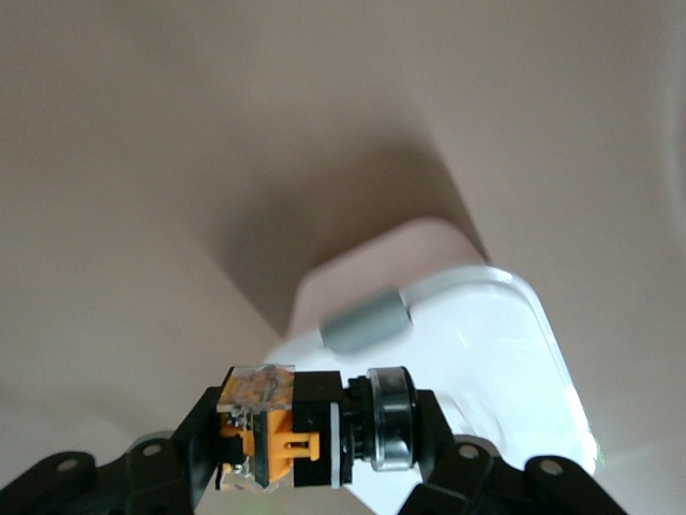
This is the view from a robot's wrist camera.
As for the surface at [538, 391] and the switch near [307, 436], the farther away is the surface at [538, 391].
A string stretched from the switch near [307, 436] to the surface at [342, 88] would measure 12 in.
Depth-wise, the surface at [660, 382] exceeds the surface at [342, 88] by 9 in.
